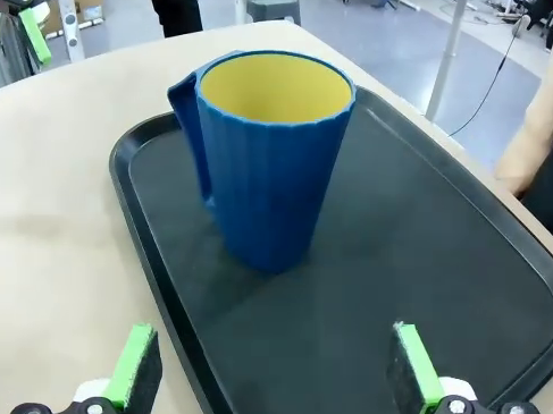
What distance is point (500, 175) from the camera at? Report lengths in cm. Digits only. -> 47.2
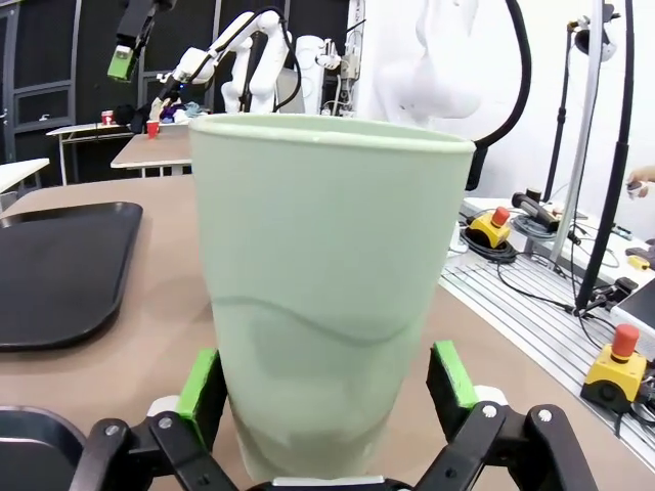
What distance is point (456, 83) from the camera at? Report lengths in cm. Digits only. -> 56.4
